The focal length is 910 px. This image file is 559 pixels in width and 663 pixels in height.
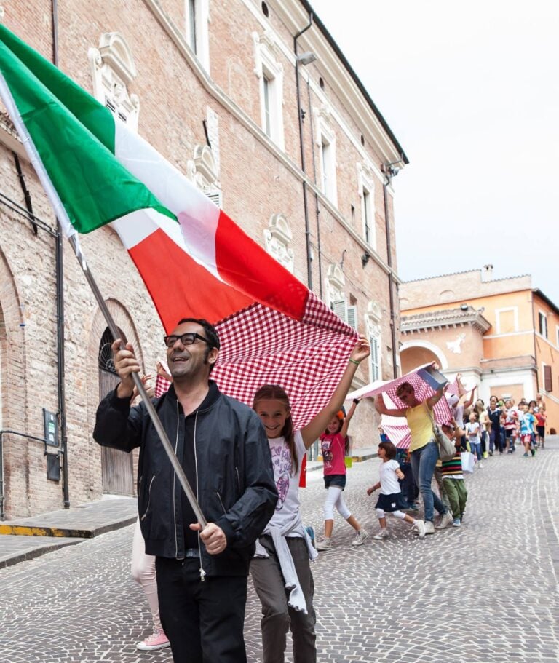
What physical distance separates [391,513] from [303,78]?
19.8m

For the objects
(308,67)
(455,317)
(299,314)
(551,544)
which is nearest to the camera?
(299,314)

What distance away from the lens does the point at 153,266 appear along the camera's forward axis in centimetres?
458

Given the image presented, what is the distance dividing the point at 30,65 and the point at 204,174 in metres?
16.1

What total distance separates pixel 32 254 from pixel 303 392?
29.9 ft

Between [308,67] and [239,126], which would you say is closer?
[239,126]

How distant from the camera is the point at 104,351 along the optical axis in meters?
16.1

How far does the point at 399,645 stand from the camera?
18.2ft

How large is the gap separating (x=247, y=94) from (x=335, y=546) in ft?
55.1

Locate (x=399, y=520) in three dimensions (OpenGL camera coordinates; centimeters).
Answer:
(148, -234, -1130)

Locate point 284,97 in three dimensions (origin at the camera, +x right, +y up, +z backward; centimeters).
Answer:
(16, 685, -2666)

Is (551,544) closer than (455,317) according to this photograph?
Yes

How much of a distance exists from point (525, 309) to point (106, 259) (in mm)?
48608

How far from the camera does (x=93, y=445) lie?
14633mm

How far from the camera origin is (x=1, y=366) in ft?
41.6

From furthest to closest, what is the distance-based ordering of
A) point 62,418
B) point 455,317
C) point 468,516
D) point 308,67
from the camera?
1. point 455,317
2. point 308,67
3. point 62,418
4. point 468,516

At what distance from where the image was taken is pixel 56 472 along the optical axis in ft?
44.1

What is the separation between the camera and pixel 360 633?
230 inches

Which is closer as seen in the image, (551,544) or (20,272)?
(551,544)

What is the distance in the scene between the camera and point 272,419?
4.84m

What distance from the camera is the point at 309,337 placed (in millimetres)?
5242

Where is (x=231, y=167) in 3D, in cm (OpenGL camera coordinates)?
(-117, 398, -2211)

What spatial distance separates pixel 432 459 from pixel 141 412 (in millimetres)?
7248
